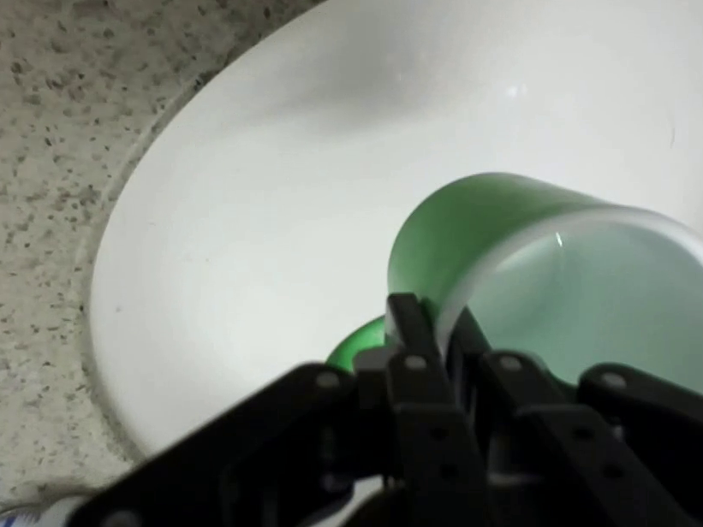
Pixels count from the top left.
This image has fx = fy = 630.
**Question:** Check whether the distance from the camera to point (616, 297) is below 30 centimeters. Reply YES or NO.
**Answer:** YES

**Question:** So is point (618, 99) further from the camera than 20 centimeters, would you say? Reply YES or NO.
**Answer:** YES

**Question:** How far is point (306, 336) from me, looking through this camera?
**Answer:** 35.3 centimeters

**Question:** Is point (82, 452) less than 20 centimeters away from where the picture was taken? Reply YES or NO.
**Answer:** NO

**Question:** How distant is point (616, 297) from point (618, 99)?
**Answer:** 14.1 centimeters

